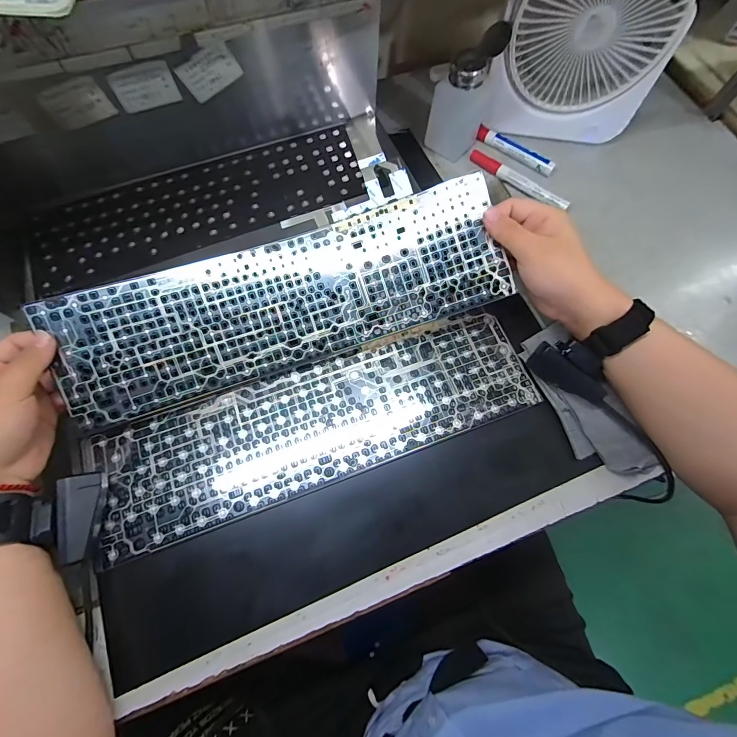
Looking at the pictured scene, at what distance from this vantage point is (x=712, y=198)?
1.521 ft

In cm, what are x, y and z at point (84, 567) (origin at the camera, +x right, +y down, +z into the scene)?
(-23.4, 16.4, 29.6)

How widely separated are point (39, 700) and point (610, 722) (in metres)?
0.429

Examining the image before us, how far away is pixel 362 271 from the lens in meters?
0.356

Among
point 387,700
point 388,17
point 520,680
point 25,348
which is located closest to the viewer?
point 25,348

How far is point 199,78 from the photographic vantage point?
1.269 feet

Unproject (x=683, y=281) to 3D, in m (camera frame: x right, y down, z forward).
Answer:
(0.397, -0.109, 0.452)

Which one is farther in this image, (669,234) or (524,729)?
(669,234)

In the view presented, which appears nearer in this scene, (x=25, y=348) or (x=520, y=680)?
(x=25, y=348)

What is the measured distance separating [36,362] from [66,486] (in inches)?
4.22

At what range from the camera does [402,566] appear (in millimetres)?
313

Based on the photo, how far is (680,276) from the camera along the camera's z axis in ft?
1.487

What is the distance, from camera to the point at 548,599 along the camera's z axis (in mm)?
510

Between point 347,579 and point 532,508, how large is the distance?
178mm

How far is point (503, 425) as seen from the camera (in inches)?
13.88

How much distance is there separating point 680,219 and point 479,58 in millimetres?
323

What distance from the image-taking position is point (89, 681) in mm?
266

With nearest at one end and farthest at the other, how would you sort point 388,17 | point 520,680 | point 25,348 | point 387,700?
point 25,348 < point 520,680 < point 387,700 < point 388,17

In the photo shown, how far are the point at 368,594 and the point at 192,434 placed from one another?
21.6cm

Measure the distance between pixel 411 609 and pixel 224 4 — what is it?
0.653 m

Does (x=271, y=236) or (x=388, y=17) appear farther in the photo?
(x=388, y=17)

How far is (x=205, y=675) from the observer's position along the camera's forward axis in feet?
0.941

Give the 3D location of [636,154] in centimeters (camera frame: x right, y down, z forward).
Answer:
(37.5, -29.9, 50.1)
